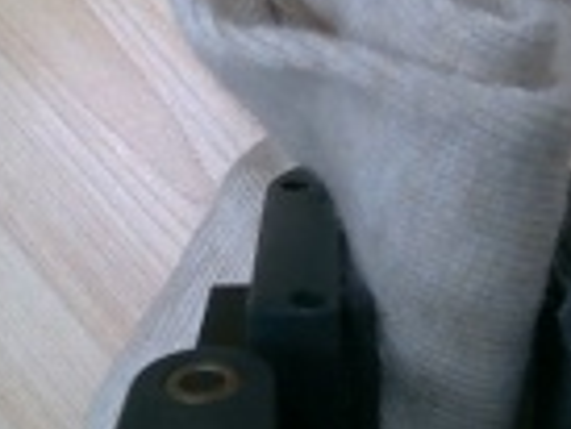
Operator: The rolled beige sock at x=406, y=89 — depth? (Unit: centimeters)
Robot: 7.5 cm.
Operator: Is the spot at x=156, y=260 further away from the camera than the spot at x=443, y=185?
Robot: Yes.
Operator: Quick one: the spot at x=114, y=210 or the spot at x=510, y=185, which is farther out from the camera?
Robot: The spot at x=114, y=210.
Operator: What distance is the spot at x=539, y=177 from the camera at? (Unit: centimeters)
Robot: 7.4 cm.
Operator: Measure the rolled beige sock at x=406, y=89 to the spot at x=443, y=185, straight line. (Unit: centimeters)
Robot: 0.9 cm.
Operator: What depth would a depth sensor at the camera report for the spot at x=485, y=110? (Unit: centimeters)
Robot: 7.3 cm.
Operator: What's the z-distance of the spot at x=385, y=264 from the camera? (Unit: centimeters)
Robot: 8.1 cm.
